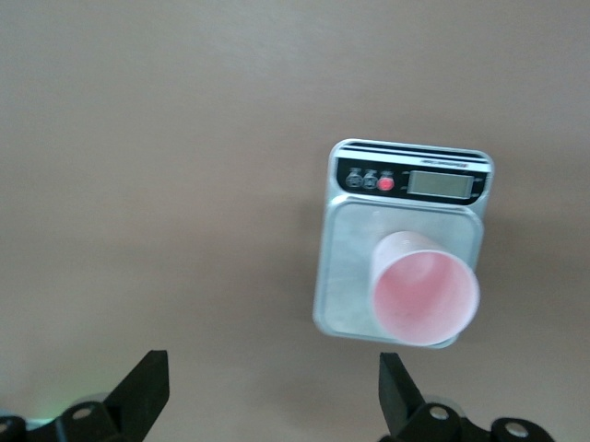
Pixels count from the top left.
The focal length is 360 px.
The off-center distance of the scale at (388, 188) from the gripper centerline is 93 millimeters to the right.
Looking down the gripper's axis, the fingertips are behind the scale by 170 millimeters.
